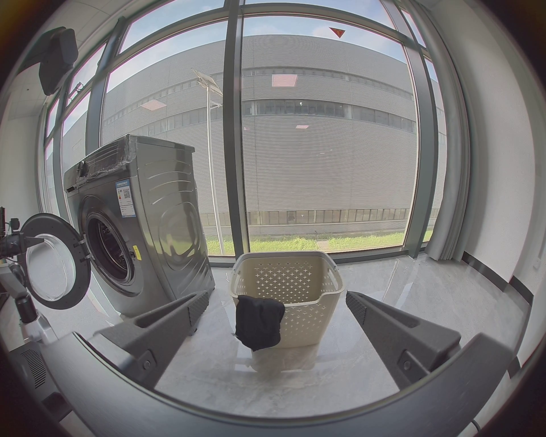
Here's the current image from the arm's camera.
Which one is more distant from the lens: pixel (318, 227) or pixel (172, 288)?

Depth comparison of pixel (318, 227) and pixel (172, 288): the farther is pixel (318, 227).

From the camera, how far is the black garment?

The scene depth at the black garment is 14.8 inches.

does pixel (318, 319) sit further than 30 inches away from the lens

no

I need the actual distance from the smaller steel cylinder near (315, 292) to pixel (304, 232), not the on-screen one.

I can't find the smaller steel cylinder in this picture.

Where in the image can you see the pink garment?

I can't answer that: there isn't a pink garment in the photo.

